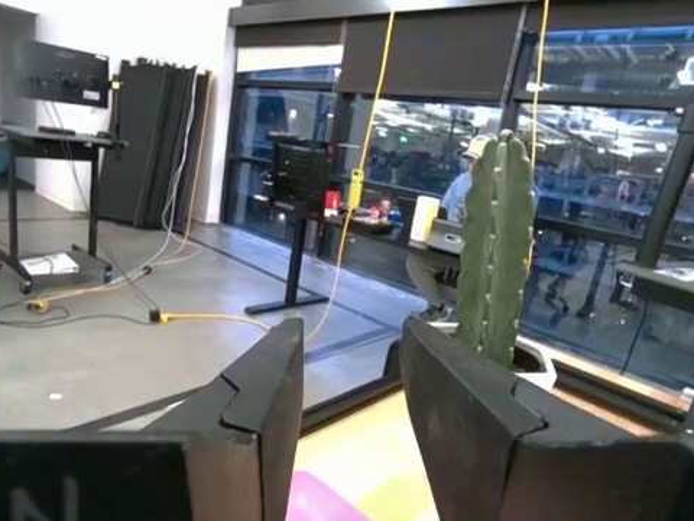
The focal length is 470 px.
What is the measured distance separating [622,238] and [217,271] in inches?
121.82

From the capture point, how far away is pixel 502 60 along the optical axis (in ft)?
11.28

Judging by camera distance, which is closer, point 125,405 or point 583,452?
point 583,452

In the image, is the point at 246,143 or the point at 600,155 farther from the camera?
the point at 246,143

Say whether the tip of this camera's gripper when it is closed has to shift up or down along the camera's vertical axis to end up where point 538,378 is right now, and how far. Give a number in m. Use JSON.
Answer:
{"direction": "down", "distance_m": 0.089}

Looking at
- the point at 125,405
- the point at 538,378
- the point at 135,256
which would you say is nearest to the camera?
the point at 538,378

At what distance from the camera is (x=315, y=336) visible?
3.09m

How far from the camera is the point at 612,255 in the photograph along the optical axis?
3.24m

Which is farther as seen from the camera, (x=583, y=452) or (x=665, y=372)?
(x=665, y=372)

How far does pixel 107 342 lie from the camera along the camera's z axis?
2.52m

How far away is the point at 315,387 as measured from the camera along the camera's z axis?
2468 millimetres

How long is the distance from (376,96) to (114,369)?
2.98 m

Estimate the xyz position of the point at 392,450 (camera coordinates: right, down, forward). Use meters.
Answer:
(0.049, 0.212, 0.523)

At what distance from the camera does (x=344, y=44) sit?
415.7 cm

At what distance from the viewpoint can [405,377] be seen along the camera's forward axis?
0.330ft

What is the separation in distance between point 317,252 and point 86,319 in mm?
2337

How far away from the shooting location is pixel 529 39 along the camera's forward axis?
3371 millimetres

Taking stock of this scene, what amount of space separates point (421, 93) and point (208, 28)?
264.1 cm

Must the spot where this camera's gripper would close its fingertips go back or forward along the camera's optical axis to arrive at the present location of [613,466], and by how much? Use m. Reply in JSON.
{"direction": "back", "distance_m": 0.067}

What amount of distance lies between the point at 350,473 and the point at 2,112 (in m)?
4.47

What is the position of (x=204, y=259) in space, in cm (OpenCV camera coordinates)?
(-135.7, -0.6, 435.0)

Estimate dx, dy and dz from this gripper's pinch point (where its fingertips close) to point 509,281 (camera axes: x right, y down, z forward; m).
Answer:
(0.155, 0.000, 0.357)

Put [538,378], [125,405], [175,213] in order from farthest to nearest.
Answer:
1. [175,213]
2. [125,405]
3. [538,378]

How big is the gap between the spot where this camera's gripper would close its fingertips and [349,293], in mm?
3990

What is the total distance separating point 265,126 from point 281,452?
5140 mm

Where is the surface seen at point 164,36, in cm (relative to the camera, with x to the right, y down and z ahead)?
(-190.3, -231.9, 471.7)

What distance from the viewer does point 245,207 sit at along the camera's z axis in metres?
5.27
